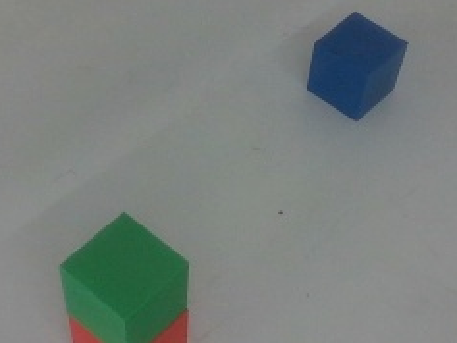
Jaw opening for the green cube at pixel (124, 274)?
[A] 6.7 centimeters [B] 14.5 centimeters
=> [A] 6.7 centimeters
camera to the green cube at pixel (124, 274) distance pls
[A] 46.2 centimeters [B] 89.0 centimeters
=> [A] 46.2 centimeters
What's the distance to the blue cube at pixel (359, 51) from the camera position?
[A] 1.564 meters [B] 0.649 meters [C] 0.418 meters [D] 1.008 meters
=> [B] 0.649 meters
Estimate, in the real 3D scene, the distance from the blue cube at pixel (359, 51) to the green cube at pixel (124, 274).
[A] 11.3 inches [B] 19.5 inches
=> [A] 11.3 inches
